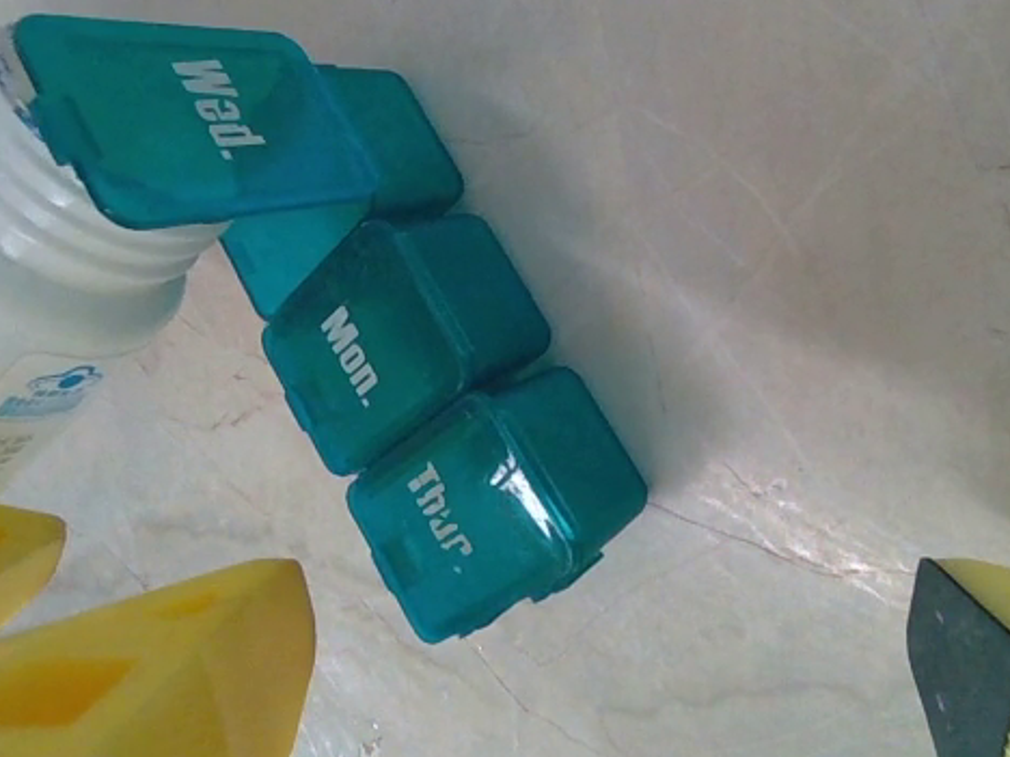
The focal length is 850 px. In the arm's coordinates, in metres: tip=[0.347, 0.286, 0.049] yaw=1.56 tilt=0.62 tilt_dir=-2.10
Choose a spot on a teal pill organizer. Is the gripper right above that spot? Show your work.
Teal pill organizer: at (439, 389)
Spot straight below the gripper: (741, 488)
Offset right in the picture ≈ -0.036 m
Offset up in the picture ≈ 0.016 m
Picture right, in the arm's axes = (cos(yaw), sin(yaw)) = (cos(1.56), sin(1.56)) = (0.011, 1.000)
Picture up, in the arm's axes = (-sin(yaw), cos(yaw)) = (-1.000, 0.011)
Move = offset right · picture right + offset up · picture up = -0.036 · (0.011, 1.000) + 0.016 · (-1.000, 0.011) = (-0.016, -0.036) m
Target = tip + move = (0.347, 0.286) + (-0.016, -0.036) = (0.331, 0.250) m
Distance to move = √((-0.016)² + (-0.036)²) = 0.039 m
Lined up (within 0.02 m)? 0.039 ≥ 0.02, so no
